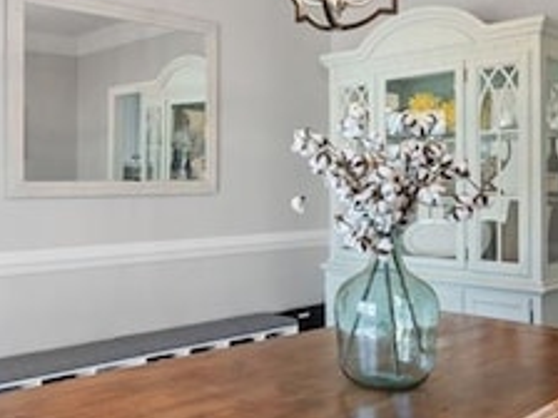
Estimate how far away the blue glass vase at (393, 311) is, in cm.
169.1
